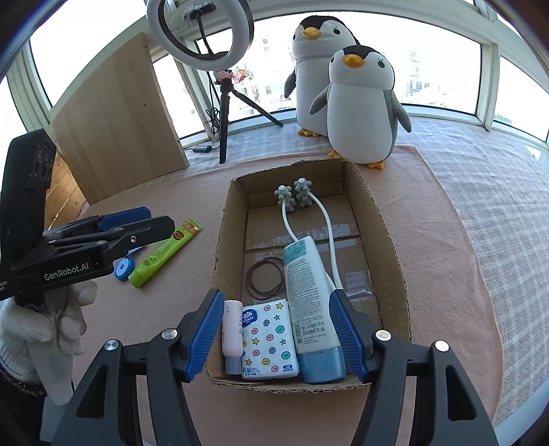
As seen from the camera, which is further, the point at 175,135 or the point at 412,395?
the point at 175,135

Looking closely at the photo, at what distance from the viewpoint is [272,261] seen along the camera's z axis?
26.5 cm

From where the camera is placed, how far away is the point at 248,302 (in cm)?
24.2

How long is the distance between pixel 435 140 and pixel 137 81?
0.732 meters

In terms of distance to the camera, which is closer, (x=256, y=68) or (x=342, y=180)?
(x=342, y=180)

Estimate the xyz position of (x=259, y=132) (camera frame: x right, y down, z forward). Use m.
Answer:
(-0.042, -0.284, 0.517)

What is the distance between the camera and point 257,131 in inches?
20.67

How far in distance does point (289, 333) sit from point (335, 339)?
0.043 metres

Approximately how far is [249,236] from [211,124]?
392 millimetres

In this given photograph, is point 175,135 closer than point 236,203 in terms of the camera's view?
No

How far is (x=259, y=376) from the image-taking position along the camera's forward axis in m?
0.162

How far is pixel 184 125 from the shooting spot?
55.3cm

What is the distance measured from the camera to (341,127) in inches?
11.62

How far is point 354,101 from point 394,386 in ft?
1.089

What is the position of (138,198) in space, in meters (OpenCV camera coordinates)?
(-0.374, -0.110, 0.485)

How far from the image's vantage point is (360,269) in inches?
9.12

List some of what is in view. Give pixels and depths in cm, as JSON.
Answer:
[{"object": "star-and-button print tissue pack", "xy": [269, 340], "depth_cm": 17.9}, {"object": "small pink-white bottle", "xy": [231, 329], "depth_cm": 17.8}, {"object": "pink cloth-covered table", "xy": [446, 240], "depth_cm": 22.1}, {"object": "open brown cardboard box", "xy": [369, 229], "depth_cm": 22.5}]

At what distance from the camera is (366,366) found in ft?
0.198
